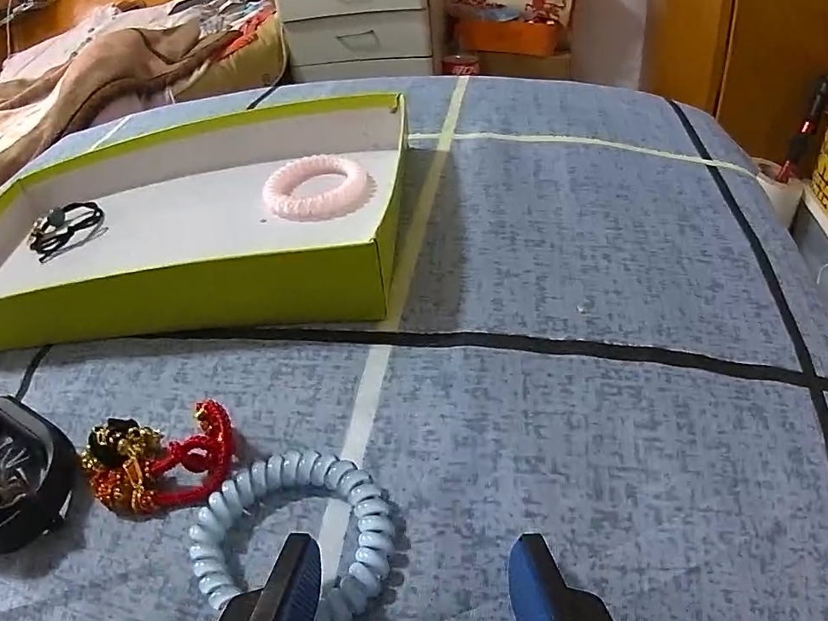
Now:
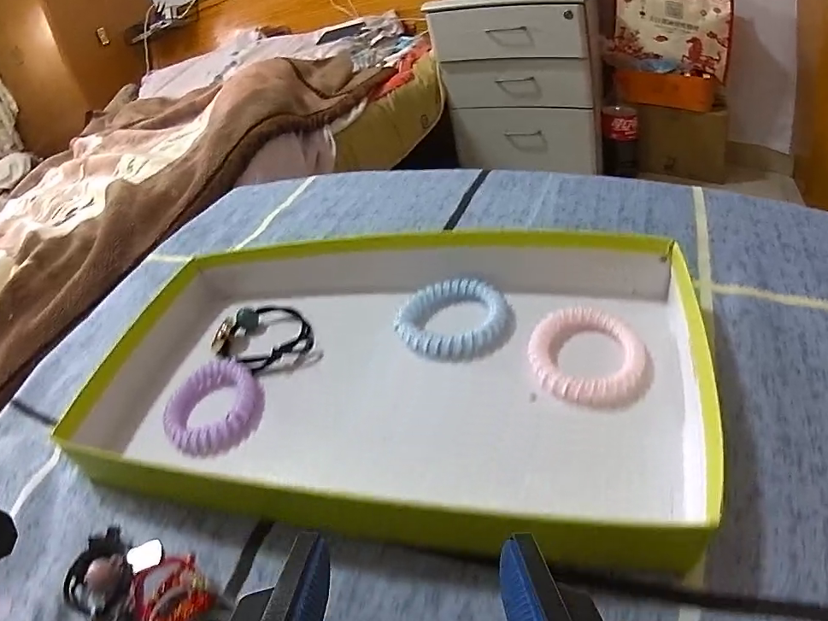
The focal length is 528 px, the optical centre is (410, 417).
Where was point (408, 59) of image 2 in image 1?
[254, 22]
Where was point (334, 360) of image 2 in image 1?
[116, 230]
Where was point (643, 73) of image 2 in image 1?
[486, 23]
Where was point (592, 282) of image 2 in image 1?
[334, 140]
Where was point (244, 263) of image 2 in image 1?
[58, 176]
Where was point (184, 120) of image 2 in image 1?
[39, 97]
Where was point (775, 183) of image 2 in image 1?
hidden
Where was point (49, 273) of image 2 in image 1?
out of view
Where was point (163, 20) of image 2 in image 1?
[26, 2]
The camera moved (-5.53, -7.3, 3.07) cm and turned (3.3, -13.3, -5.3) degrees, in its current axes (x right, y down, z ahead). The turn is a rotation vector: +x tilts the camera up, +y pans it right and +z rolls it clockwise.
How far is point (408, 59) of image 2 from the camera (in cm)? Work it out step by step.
In image 1: (254, 22)
Lens distortion: too large to triangulate
Estimated depth ≈ 116.7 cm
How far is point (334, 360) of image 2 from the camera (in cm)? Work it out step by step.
In image 1: (116, 230)
Lens distortion: too large to triangulate
Estimated depth ≈ 24.9 cm
